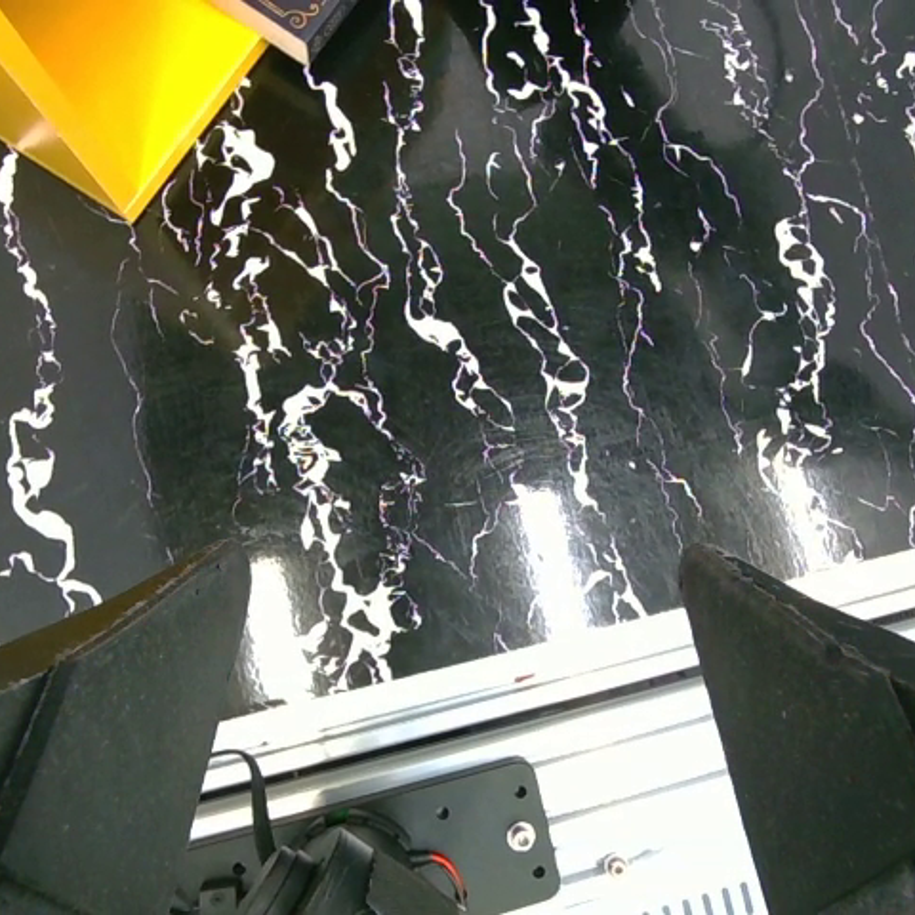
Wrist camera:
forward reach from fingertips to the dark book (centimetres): 33.4
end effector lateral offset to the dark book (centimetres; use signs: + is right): -9.3
